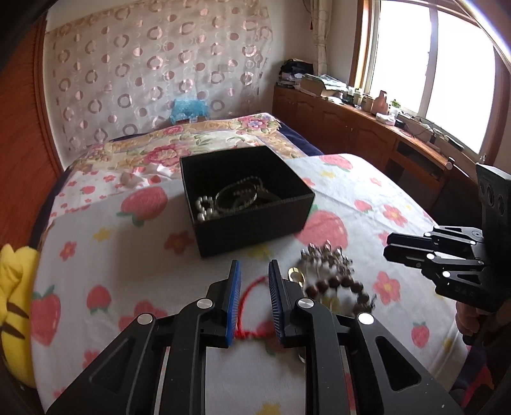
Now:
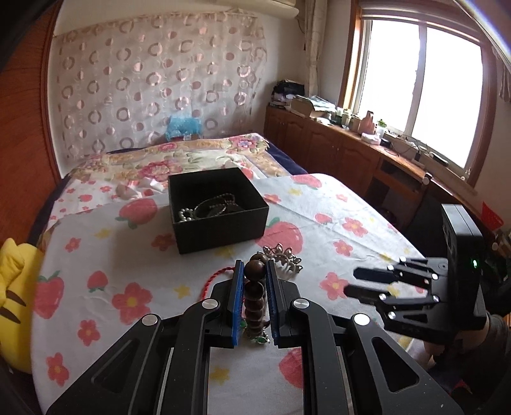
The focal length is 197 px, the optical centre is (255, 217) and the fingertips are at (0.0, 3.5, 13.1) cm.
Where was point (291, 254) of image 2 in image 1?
[340, 254]
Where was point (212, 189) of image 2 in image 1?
[232, 172]
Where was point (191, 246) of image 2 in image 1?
[217, 247]
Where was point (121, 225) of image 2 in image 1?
[123, 223]
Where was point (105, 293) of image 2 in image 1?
[110, 315]
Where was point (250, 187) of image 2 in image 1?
[284, 169]
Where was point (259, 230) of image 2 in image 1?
[301, 223]
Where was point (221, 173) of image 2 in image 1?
[243, 153]
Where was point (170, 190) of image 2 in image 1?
[183, 175]
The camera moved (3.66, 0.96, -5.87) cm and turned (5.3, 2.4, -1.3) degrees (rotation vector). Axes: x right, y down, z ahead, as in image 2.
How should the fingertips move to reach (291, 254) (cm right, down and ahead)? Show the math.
Same point in image 1: (340, 254)
Lens distortion: too large to triangulate
Depth ≈ 25.8 cm
Right of the camera ≈ 4.8 cm
Down from the camera ≈ 5.0 cm
From the fingertips = (right, down, depth) - fingertips = (4.8, 5.0, 25.8) - (0.0, 3.5, 13.1) = (4.8, 1.5, 12.7) cm
Would closing now pinch that exact spot? no
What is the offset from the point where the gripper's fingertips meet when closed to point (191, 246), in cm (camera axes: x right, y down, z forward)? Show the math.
Same point in image 1: (217, 247)
Lens distortion: small
With the camera's turn undone = (217, 247) rotated by (-5.3, -2.4, 1.3) degrees = (207, 265)
Parallax in y = 265 - 246 = 19 px
Pixels from centre = 265 - 217 = 48 px
Depth = (focal length * move down - pixels from centre * move ahead) / parallax = (197 * 0.96 - 48 * (-5.87)) / 19 = (189.12 - (-281.76)) / 19 = 470.88 / 19 = 24.8 cm
Right of the camera ≈ -8.4 cm
Down from the camera ≈ 3.8 cm
From the fingertips = (right, down, depth) - fingertips = (-8.4, 3.8, 24.8) - (0.0, 3.5, 13.1) = (-8.4, 0.3, 11.7) cm
Would closing now pinch that exact spot? no
